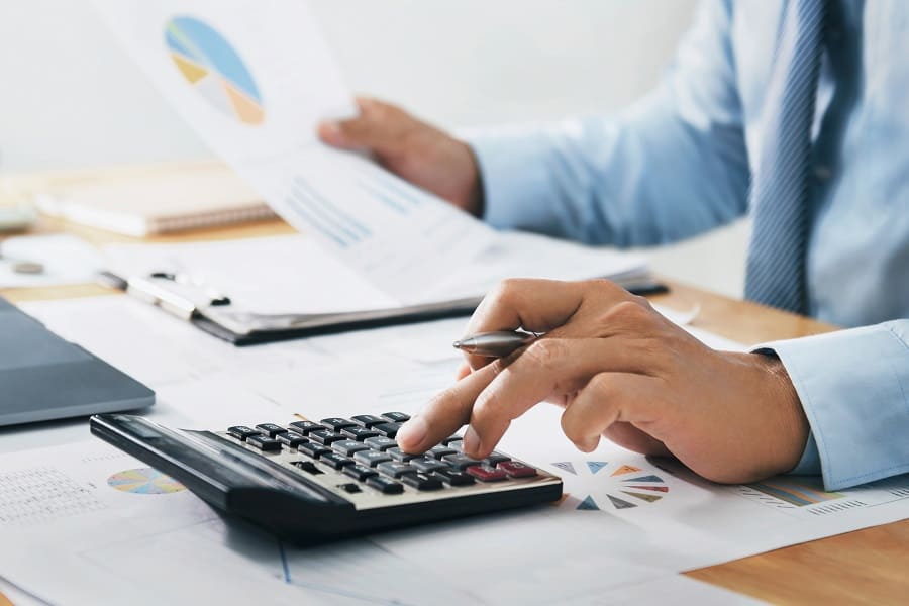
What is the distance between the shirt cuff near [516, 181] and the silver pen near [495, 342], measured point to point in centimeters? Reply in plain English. It's about 50.4 centimetres.
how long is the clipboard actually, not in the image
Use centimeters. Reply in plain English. 30.4 centimetres, roughly.
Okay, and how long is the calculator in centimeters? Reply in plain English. It measures roughly 18.7 centimetres.
